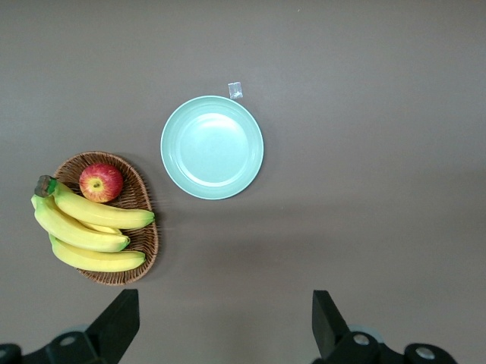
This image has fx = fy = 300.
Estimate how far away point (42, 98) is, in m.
0.59
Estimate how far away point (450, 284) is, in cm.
59.6
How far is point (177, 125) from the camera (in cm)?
57.3
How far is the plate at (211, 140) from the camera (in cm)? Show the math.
True size ≈ 19.9 cm
Opposite edges: (212, 95), (212, 199)
Size in the image = 199 - 95 = 104 px
Depth = focal length · true size / size in the image = 300 · 19.9 / 104 = 57.4 cm
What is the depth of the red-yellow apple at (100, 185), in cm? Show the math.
True size ≈ 7.3 cm
Opposite edges: (100, 163), (100, 202)
Size in the image = 202 - 163 = 39 px
Depth = focal length · true size / size in the image = 300 · 7.3 / 39 = 56.2 cm
